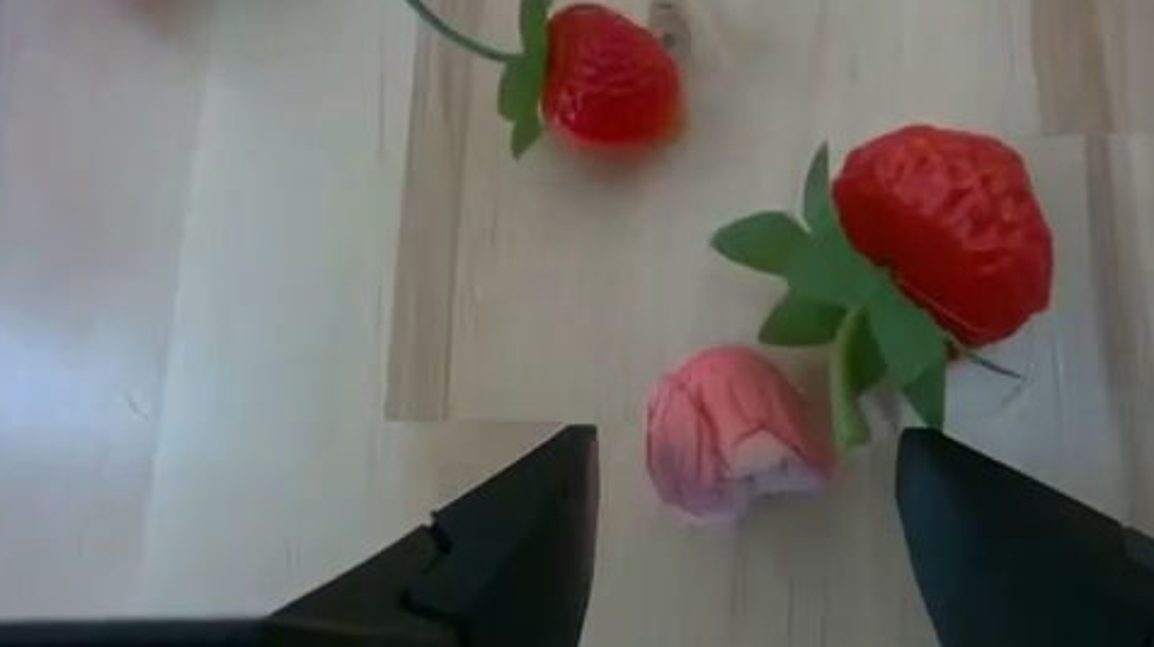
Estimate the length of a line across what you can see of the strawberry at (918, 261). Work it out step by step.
Real span: about 3.7 cm
Endpoints: (790, 345), (1029, 191)
Span in the image = sqrt((1029 - 790)^2 + (345 - 191)^2) = 284 px
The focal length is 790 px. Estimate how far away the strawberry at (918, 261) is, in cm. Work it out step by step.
Distance from the camera = focal length * real span / span in the image = 790 * 3.7 / 284 = 10.3 cm
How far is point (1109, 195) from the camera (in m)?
0.122
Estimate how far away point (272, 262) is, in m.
0.146
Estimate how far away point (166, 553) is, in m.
0.140
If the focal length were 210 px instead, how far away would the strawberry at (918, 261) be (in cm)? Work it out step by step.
Distance from the camera = focal length * real span / span in the image = 210 * 3.7 / 284 = 2.7 cm
